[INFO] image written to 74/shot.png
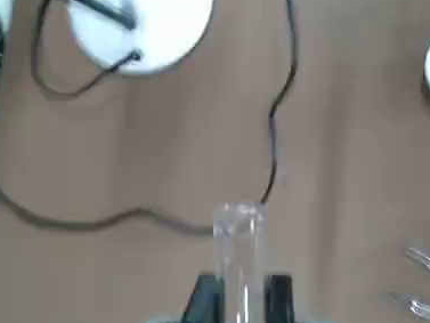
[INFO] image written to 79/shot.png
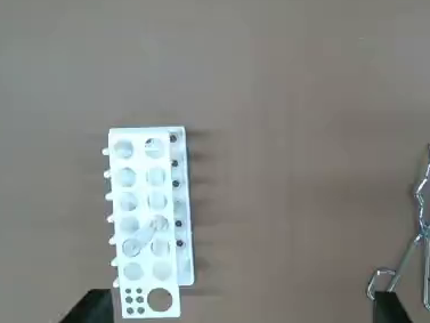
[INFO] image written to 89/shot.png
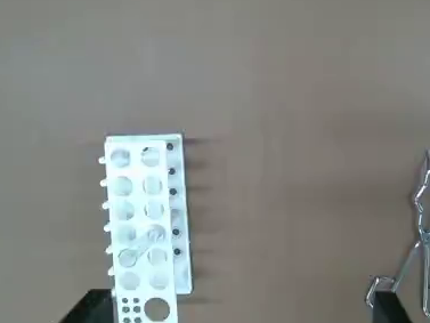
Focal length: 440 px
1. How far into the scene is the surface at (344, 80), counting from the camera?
55.9 centimeters.
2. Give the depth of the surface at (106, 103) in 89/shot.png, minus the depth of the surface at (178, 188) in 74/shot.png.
18.9 centimeters.
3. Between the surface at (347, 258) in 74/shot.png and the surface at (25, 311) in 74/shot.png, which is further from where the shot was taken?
The surface at (25, 311) in 74/shot.png.
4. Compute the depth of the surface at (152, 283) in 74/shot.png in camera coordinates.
41.8 centimeters.
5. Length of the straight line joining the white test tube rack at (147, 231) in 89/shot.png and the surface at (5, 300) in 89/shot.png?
28.7 centimeters.
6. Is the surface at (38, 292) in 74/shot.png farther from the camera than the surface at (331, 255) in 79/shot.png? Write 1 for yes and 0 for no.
0
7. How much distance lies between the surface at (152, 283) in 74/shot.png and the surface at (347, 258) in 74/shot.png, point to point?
17.9 centimeters.
